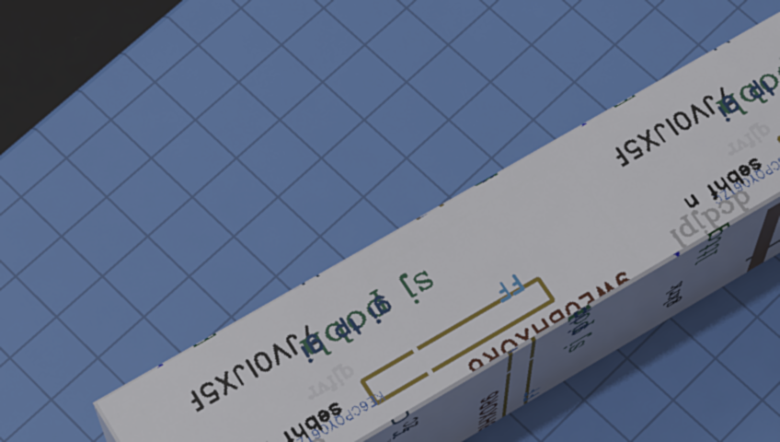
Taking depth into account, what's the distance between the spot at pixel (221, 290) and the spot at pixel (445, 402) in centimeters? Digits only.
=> 7.9
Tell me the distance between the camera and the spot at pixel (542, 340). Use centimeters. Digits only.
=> 55.9
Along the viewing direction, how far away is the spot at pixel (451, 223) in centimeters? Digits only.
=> 56.7
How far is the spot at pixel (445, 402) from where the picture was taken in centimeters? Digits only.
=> 55.7
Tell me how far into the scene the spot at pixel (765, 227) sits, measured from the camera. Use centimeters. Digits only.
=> 58.5
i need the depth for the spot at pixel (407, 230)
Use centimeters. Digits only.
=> 56.6
